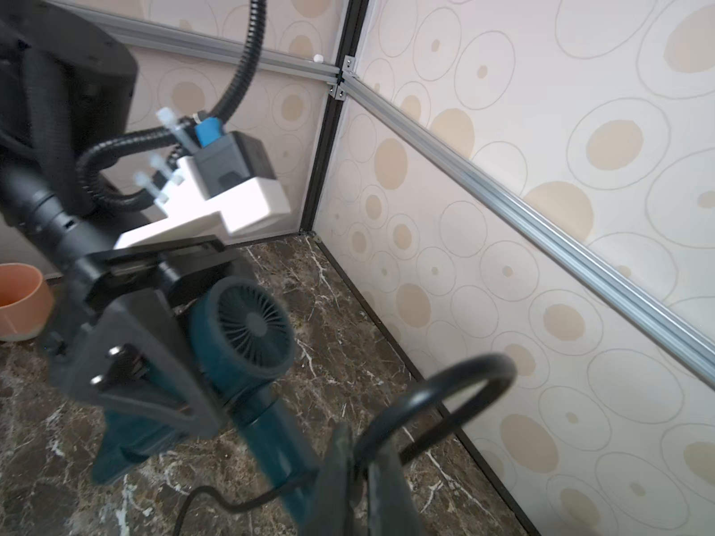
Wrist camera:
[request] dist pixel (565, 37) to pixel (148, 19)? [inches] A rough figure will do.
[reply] Approximately 25 inches.
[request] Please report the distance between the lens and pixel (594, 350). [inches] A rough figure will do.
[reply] Approximately 18 inches.
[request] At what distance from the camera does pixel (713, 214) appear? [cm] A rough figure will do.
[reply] Approximately 34 centimetres.
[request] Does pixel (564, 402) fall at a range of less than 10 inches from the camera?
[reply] No.
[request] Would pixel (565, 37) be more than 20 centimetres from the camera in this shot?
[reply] Yes.
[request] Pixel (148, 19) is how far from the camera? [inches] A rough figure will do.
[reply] Approximately 19 inches.
